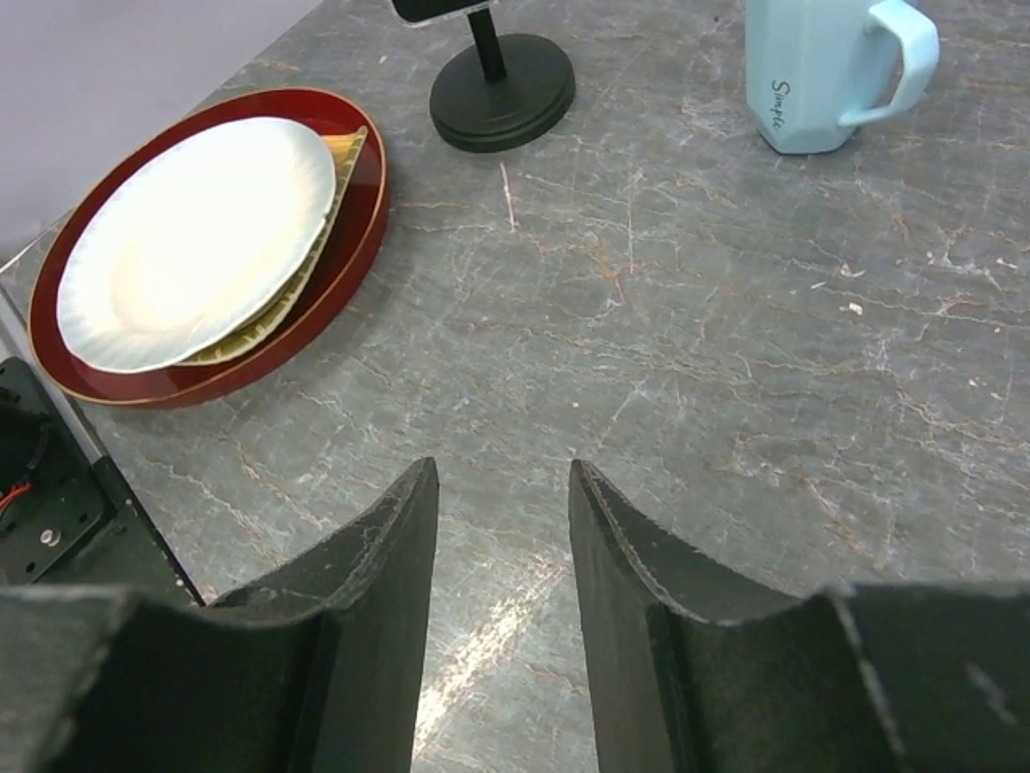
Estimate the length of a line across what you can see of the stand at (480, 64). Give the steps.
Actual size ≈ 9.5 cm
Edge pixels: (435, 80), (551, 40)
Size in pixels = √((551 − 435)² + (80 − 40)²) = 123 px
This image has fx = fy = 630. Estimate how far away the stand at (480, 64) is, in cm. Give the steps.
Distance from the camera = focal length × actual size ÷ size in pixels = 630 × 9.5 ÷ 123 = 48.7 cm
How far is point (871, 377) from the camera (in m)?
0.311
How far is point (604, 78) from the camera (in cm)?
46.9
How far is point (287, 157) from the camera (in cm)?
42.7
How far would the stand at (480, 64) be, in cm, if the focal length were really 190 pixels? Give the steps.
Distance from the camera = focal length × actual size ÷ size in pixels = 190 × 9.5 ÷ 123 = 14.7 cm
